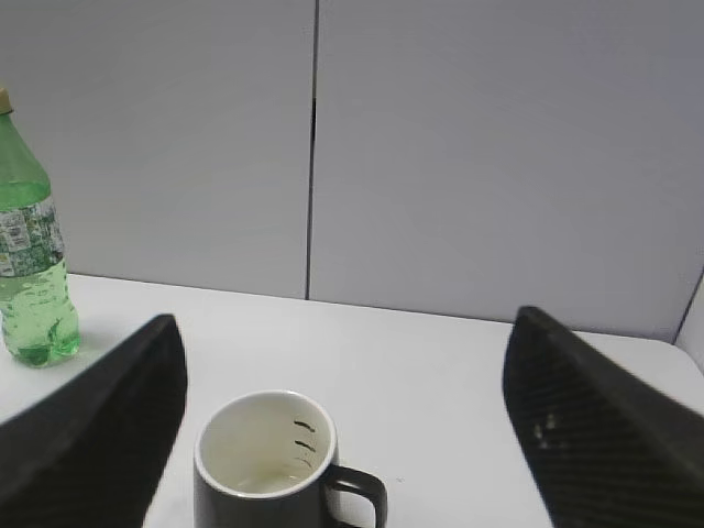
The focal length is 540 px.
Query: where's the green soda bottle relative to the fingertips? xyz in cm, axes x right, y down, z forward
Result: -26.7, 3.8, 34.4
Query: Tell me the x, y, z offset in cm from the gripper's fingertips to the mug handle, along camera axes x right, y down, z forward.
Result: -0.6, 10.3, 17.5
